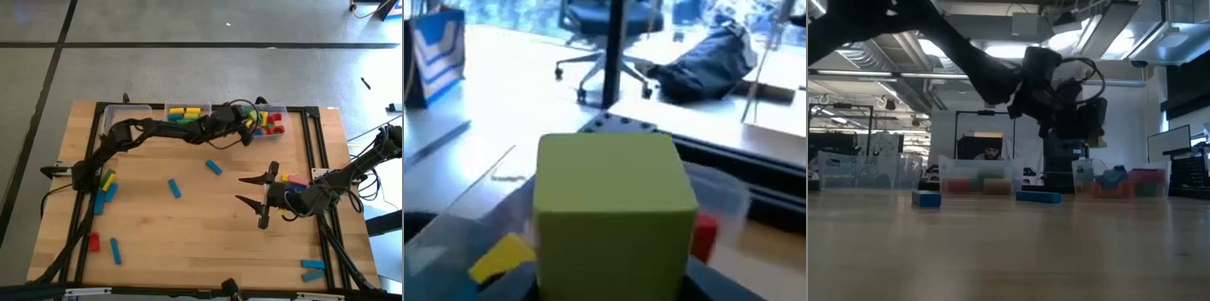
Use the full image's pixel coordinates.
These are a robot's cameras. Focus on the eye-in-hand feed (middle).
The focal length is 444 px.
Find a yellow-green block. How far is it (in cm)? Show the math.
Position in the image: (608, 270)
Edges: (538, 263), (686, 266)
Size in pixels = √((686 − 538)² + (266 − 263)²) = 148 px
True size ≈ 2.8 cm
Depth = focal length × true size / size in pixels = 444 × 2.8 / 148 = 8.4 cm
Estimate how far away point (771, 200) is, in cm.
33.8
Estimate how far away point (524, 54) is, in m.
3.329
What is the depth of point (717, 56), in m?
2.483
